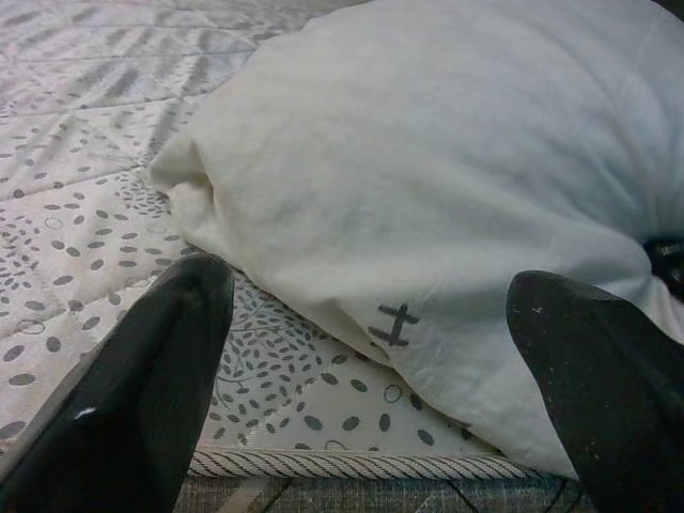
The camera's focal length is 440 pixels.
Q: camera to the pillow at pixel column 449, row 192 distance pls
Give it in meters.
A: 0.176m, roughly.
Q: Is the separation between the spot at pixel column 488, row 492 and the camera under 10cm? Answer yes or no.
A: no
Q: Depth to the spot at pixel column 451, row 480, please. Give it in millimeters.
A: The depth is 193mm.
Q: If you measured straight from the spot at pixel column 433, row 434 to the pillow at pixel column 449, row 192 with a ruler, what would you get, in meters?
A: Just about 0.113m.
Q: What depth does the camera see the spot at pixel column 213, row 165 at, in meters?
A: That's 0.228m.
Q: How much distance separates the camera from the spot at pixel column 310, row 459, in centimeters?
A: 17.8cm or so.
